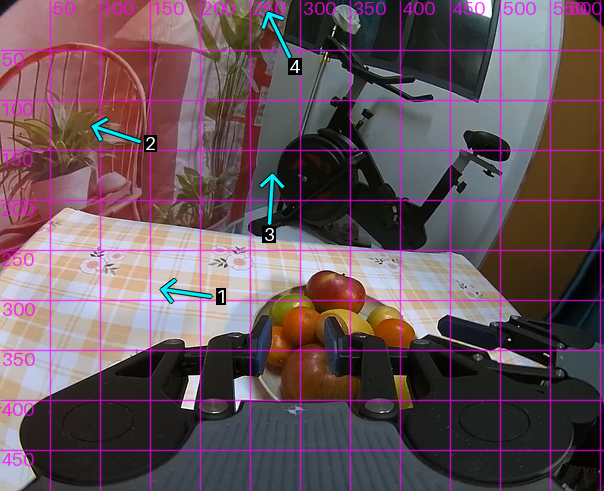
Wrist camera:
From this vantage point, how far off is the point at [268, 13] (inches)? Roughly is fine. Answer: 25
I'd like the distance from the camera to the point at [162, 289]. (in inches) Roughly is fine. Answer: 12
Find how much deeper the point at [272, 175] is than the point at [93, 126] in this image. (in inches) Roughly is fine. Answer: 47
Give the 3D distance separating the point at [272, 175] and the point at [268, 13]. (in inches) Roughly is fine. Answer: 40
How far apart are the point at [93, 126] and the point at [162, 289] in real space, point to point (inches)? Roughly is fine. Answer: 15
